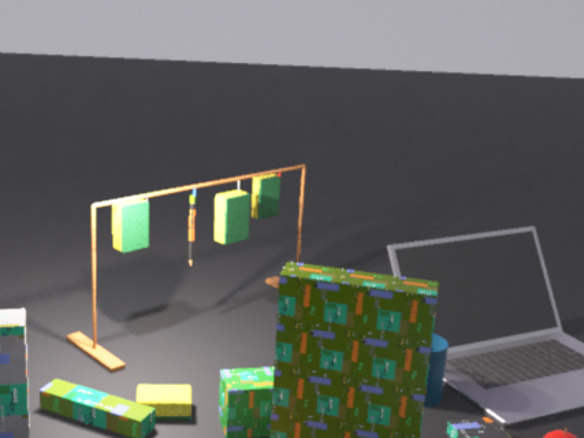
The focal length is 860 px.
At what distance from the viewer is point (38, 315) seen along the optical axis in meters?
1.70

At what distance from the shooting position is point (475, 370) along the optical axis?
1.59 metres

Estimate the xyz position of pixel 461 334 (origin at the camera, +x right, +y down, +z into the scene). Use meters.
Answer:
(0.316, 0.218, 1.675)

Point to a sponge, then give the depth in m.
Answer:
[131, 225], 1.543 m

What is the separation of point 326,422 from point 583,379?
0.59 metres

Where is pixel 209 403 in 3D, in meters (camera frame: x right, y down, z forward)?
(-0.137, 0.307, 1.429)

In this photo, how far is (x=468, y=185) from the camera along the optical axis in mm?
2873

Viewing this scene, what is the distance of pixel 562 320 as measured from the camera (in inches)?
73.49

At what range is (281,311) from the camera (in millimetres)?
1191

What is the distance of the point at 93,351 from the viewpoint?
1548mm

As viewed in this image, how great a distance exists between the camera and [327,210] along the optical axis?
8.276 feet

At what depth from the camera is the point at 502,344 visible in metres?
1.71

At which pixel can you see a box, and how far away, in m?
(350, 375), 1.197 m
